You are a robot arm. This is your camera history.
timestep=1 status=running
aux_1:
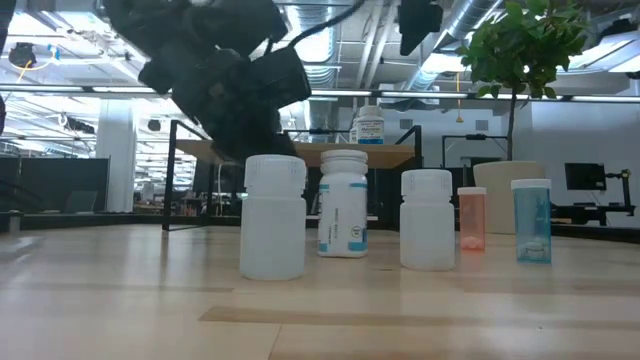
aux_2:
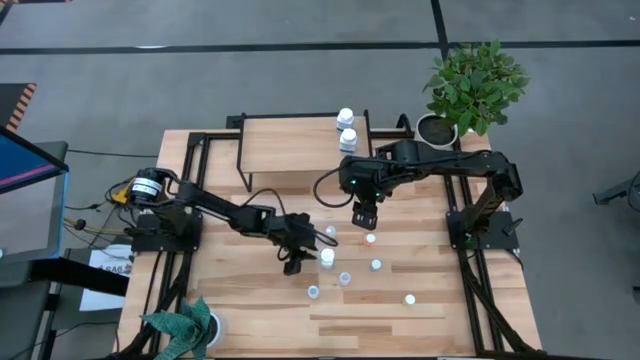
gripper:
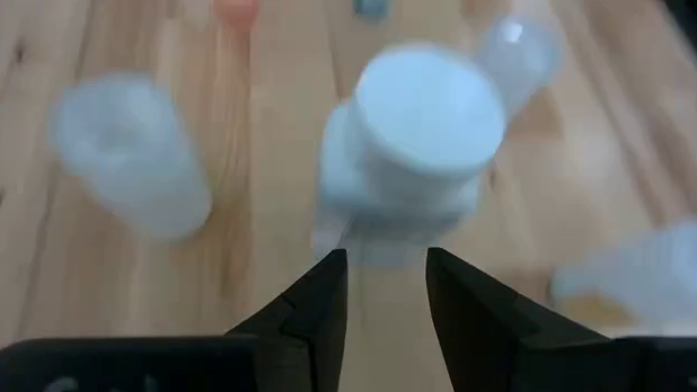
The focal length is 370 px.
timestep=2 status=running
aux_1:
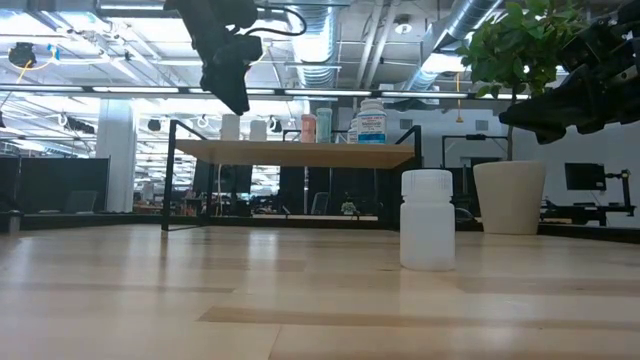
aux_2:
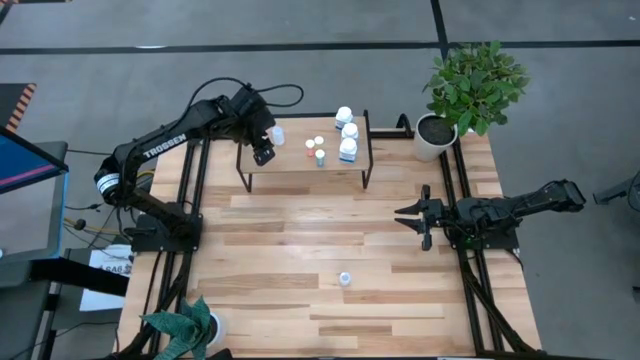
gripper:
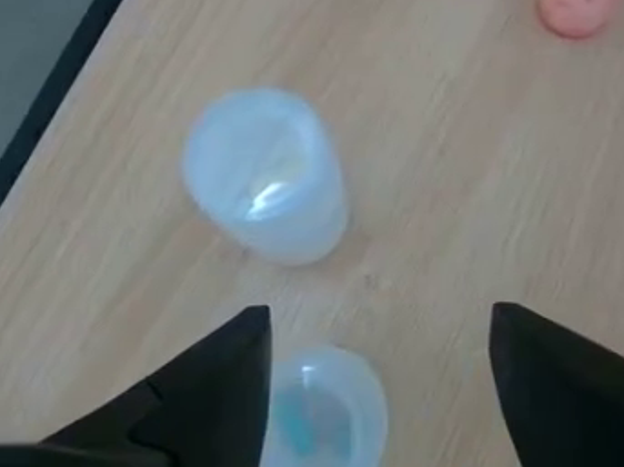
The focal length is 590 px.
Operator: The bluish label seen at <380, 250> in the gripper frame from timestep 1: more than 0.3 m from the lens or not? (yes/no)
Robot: No
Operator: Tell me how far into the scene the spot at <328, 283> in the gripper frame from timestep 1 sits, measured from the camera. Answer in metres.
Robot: Around 0.080 m.
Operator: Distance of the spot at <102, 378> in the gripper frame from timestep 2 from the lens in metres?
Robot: Around 0.182 m.
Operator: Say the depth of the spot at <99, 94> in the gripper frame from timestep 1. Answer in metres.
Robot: Roughly 0.101 m.
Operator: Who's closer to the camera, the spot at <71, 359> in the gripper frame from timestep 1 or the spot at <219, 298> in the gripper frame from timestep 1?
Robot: The spot at <71, 359> in the gripper frame from timestep 1 sits closer.
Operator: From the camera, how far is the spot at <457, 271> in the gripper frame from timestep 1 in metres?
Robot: Depth: 0.087 m.
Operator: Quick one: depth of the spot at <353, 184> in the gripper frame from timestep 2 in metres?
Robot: About 0.184 m.
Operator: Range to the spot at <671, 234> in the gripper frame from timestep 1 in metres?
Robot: Depth: 0.121 m.
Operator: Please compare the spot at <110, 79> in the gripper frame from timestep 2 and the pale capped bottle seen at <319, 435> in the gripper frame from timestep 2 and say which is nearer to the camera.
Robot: Going with the pale capped bottle seen at <319, 435> in the gripper frame from timestep 2.
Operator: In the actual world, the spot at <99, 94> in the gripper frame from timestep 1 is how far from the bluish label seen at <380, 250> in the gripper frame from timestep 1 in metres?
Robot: Around 0.101 m.
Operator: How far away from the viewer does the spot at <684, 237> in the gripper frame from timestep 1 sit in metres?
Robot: The spot at <684, 237> in the gripper frame from timestep 1 sits about 0.117 m away.
